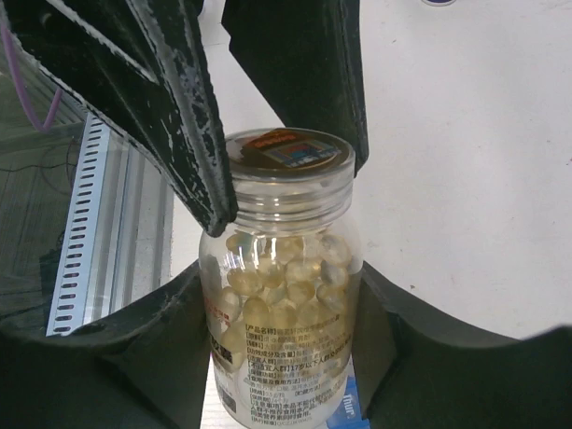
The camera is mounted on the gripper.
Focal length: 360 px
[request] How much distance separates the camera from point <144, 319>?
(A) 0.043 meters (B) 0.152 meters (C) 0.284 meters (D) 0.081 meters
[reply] (D)
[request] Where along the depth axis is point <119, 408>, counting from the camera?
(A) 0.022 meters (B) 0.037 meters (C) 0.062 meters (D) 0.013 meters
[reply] (C)
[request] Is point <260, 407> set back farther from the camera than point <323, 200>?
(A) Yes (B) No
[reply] (A)
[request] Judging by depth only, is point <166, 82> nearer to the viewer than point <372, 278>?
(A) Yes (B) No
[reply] (A)
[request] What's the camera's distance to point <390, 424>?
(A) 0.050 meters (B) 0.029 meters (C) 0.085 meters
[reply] (C)
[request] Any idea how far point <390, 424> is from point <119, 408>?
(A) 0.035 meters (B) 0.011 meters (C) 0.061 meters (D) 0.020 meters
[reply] (C)
